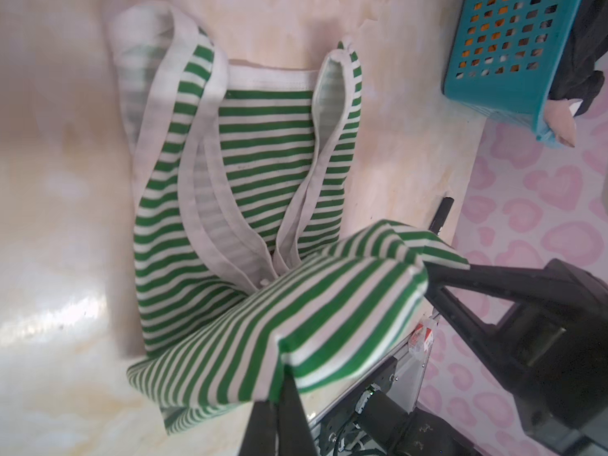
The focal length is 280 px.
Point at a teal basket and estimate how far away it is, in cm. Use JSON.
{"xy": [517, 21], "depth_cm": 26.4}
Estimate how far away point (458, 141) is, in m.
0.422
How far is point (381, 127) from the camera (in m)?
0.284
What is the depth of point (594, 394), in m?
0.122
